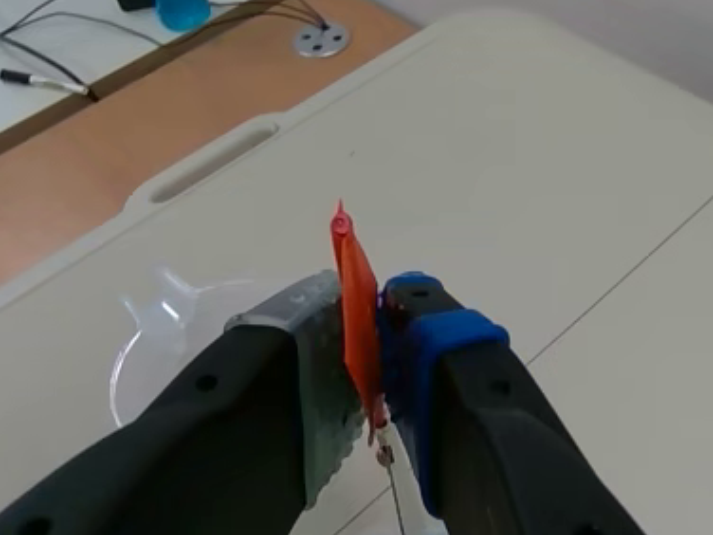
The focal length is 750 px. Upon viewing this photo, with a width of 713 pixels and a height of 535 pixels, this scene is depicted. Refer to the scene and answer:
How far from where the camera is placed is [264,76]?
0.96 m

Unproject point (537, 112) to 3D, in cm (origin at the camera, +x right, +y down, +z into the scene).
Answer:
(13.0, -11.1, 52.2)

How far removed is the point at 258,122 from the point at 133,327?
0.19 meters

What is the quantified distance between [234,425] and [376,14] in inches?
38.96

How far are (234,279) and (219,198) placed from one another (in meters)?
0.07

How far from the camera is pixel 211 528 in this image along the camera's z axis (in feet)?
0.28

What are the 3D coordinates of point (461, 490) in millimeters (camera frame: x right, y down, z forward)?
(13, 27, 90)

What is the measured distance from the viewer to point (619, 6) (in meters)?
0.69

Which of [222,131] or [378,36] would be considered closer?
[222,131]

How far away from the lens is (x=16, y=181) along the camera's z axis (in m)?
0.90

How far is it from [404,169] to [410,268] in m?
0.09

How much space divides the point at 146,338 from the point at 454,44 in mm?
357

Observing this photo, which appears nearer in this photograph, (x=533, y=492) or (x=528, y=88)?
(x=533, y=492)

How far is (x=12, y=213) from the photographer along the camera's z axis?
86.9cm

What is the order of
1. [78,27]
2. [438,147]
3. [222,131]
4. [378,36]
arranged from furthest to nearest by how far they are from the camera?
[78,27]
[378,36]
[222,131]
[438,147]

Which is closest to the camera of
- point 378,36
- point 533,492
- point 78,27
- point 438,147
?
point 533,492

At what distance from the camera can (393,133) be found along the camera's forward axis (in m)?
0.53

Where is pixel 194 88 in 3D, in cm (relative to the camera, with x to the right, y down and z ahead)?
(-20.1, -22.5, 96.7)

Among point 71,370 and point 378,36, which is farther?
point 378,36

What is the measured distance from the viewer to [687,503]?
337 mm

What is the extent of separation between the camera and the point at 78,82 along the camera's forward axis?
99.2cm

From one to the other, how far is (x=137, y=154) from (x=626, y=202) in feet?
2.03

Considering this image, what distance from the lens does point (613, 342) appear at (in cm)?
39.8
